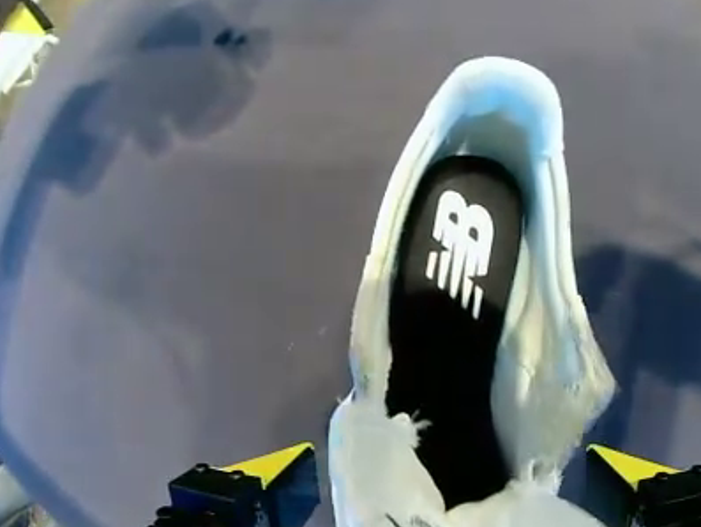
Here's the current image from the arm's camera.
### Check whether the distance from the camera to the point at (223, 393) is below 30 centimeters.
yes

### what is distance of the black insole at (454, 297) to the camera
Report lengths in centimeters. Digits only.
17.1

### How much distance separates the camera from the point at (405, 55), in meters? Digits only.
0.252

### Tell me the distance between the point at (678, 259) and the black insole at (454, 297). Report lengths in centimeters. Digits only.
18.3

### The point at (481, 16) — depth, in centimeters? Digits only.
25.2

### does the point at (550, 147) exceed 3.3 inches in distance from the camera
yes

